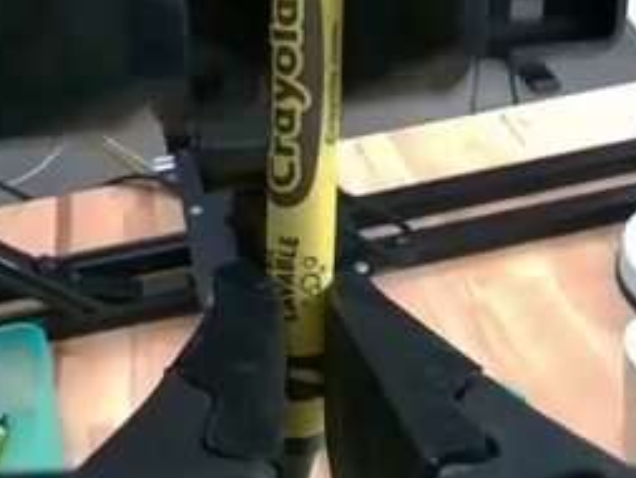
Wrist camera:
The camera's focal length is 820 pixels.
### What's the distance to pixel (159,275) from the camera position?
approximately 60.7 cm

### Which object has the greater depth, pixel (561,41) or pixel (89,222)?
pixel (89,222)

### Could you tell me how far apart pixel (526,184) and pixel (159,275) really are?
approximately 29.8 cm

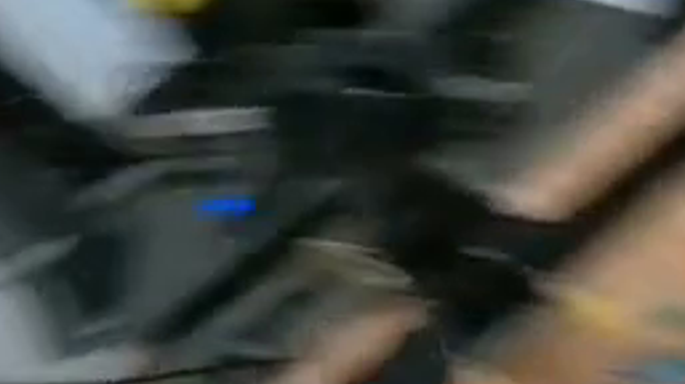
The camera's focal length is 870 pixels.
### What's the distance to pixel (369,44) from the camera position?
approximately 43.3 cm

### Which object has the greater depth, pixel (526,294) or pixel (294,70)?
pixel (526,294)

### Could you tell me how far apart pixel (139,270) and pixel (358,54) really are?
approximately 97.0 cm

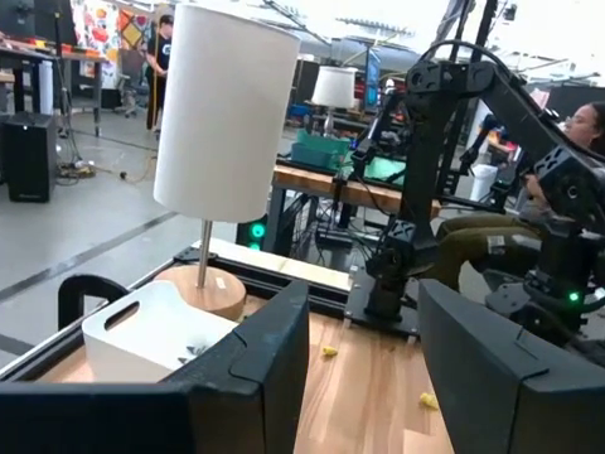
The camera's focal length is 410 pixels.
### What's the distance to pixel (407,355) from the camera position?
approximately 61.3 cm

### Which object has the greater depth, pixel (15,62) or pixel (275,133)?
pixel (15,62)

### Could you tell me how far apart pixel (15,62) and pixel (275,133) really are?
approximately 420.8 cm

